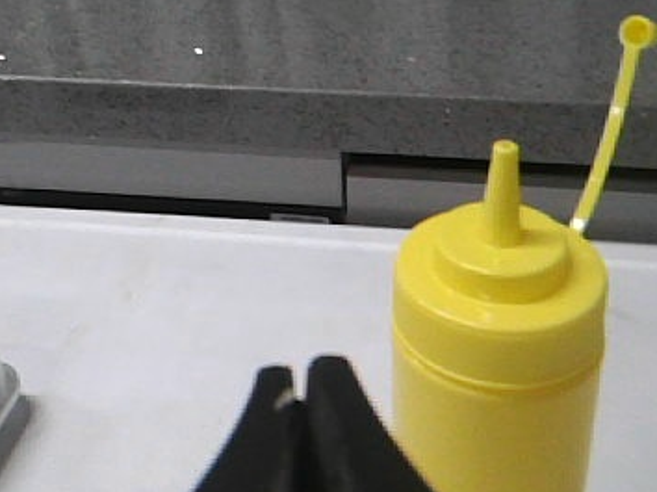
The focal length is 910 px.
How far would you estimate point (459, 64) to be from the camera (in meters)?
0.555

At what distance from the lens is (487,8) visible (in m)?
0.629

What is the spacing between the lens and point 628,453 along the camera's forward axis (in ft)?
1.404

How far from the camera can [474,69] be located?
1.794ft

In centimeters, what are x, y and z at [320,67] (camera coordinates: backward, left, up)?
(-55.5, 0.5, 10.9)

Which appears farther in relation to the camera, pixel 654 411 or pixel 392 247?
pixel 392 247

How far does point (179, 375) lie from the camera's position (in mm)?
479

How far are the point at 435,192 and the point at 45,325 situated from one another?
9.71 inches

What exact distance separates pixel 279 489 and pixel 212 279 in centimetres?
46.3

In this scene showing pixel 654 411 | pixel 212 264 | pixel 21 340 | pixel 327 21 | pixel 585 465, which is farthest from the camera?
pixel 327 21

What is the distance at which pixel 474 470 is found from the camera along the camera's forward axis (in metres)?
0.279

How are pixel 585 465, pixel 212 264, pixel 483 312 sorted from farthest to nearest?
pixel 212 264, pixel 585 465, pixel 483 312

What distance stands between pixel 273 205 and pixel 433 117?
12.9 cm

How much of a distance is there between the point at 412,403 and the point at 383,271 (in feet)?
0.882

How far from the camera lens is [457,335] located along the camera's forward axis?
253 mm

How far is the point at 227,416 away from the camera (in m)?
0.456

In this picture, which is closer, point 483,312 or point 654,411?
point 483,312

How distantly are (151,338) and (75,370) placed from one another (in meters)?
0.043

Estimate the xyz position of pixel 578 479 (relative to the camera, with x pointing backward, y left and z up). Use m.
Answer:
(-0.294, -0.077, -0.072)

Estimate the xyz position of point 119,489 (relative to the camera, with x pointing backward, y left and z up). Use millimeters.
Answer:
(-420, 94, -109)

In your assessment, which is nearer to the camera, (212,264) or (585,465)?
(585,465)

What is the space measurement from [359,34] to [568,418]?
382mm

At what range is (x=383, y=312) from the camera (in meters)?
0.516
